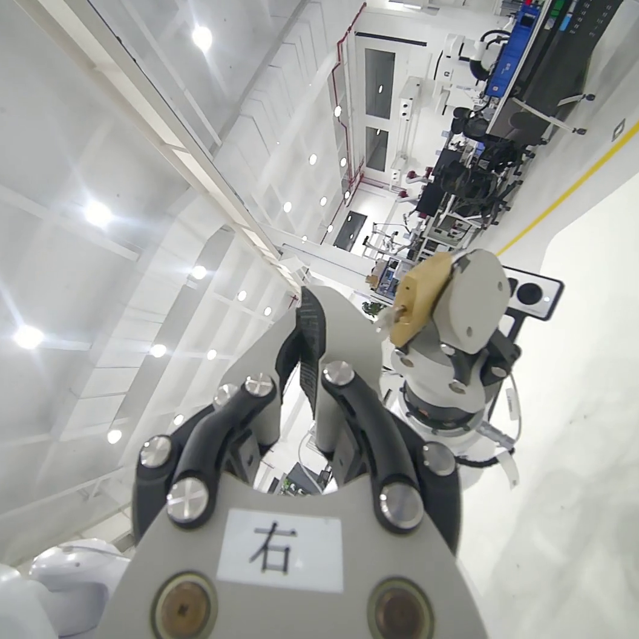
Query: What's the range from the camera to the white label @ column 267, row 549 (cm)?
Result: 5.1 cm
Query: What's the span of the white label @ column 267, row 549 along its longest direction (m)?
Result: 0.022 m
